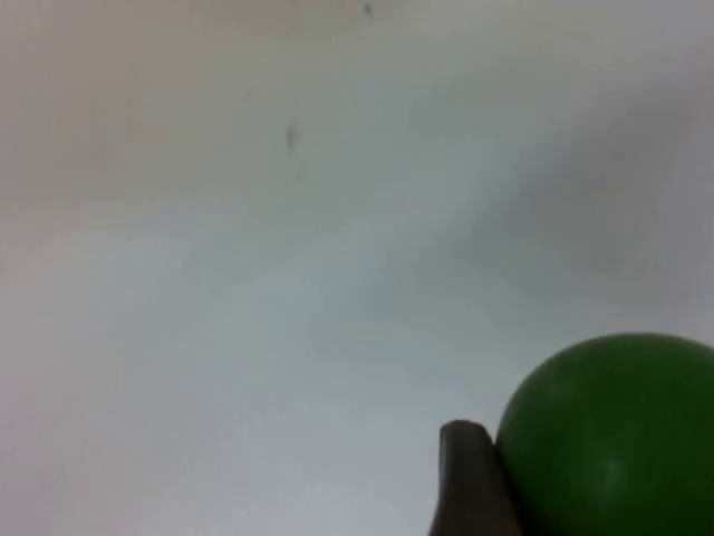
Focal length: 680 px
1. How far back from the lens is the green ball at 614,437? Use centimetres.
~8.8 centimetres
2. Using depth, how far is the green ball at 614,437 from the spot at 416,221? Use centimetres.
~19.2 centimetres
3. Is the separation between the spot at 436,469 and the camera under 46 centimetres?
Yep
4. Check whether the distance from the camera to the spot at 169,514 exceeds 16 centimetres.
Yep
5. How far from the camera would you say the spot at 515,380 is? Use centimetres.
~27.0 centimetres
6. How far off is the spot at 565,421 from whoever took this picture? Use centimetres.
~9.2 centimetres
